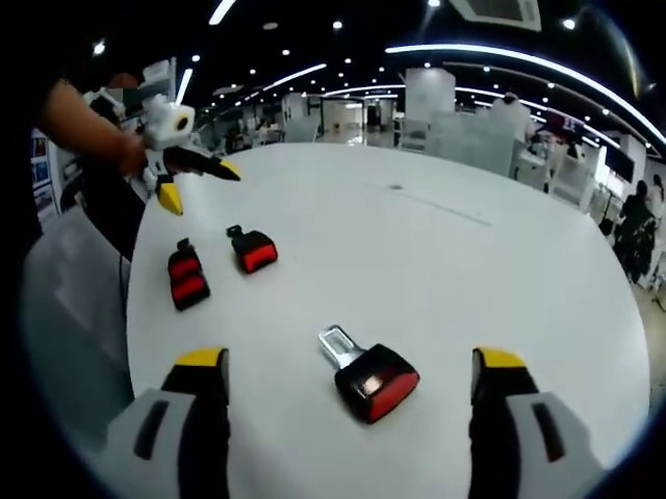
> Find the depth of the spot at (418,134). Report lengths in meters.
2.533 m.
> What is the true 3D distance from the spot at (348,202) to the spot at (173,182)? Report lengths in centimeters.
33.4 cm.
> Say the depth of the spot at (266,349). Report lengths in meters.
0.178 m.
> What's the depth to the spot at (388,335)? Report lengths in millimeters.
189 mm.
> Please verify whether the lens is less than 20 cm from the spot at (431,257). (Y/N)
N.
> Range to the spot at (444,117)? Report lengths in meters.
0.899 m.
